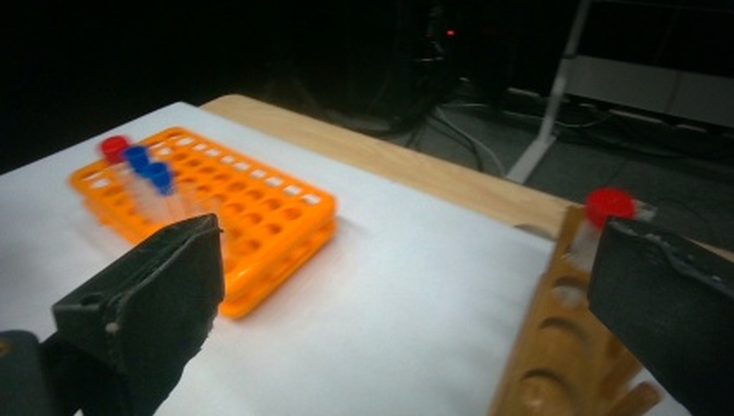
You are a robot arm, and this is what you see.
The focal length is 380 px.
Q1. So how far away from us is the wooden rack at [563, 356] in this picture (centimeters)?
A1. 16.7 centimetres.

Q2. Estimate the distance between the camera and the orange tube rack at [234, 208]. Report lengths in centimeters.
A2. 31.5 centimetres.

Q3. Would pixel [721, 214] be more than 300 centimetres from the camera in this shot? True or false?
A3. False.

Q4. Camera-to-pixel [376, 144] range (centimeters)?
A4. 51.7 centimetres.

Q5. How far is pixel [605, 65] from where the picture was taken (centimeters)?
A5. 135.5 centimetres.

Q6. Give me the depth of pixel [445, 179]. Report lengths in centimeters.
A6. 45.2 centimetres.

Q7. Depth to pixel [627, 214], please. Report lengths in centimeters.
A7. 17.2 centimetres.

